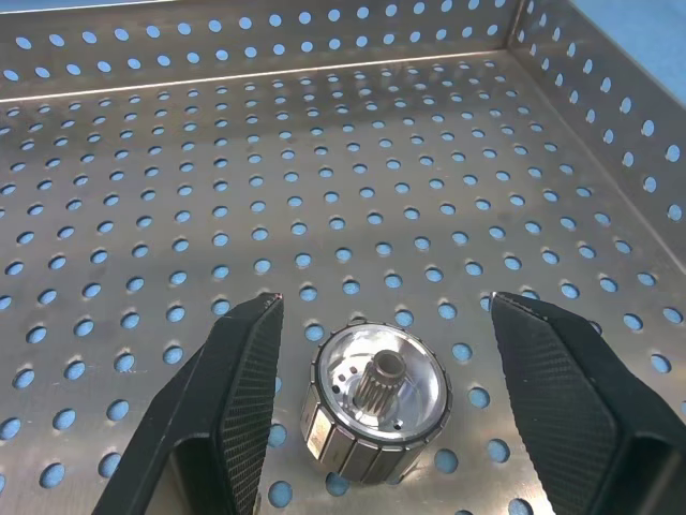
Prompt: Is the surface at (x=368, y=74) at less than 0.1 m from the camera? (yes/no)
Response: No.

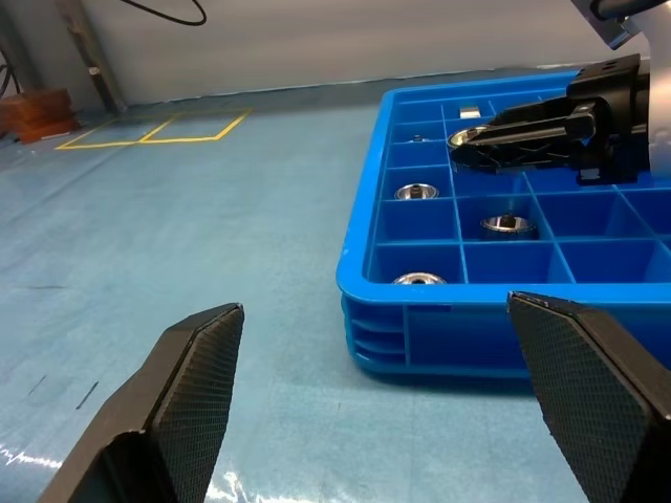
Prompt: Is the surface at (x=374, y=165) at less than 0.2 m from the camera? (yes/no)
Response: No.

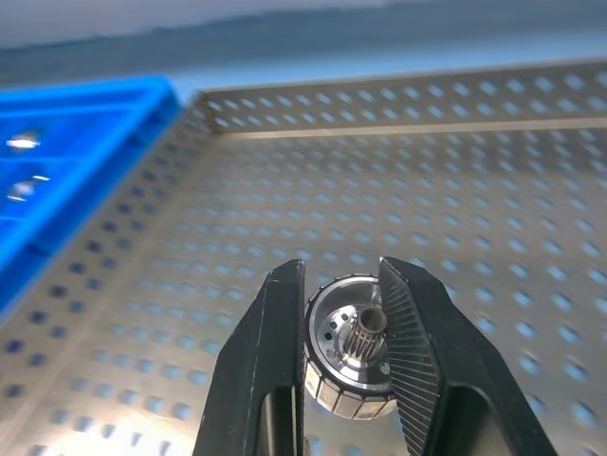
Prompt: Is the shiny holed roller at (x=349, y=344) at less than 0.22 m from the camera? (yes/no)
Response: Yes.

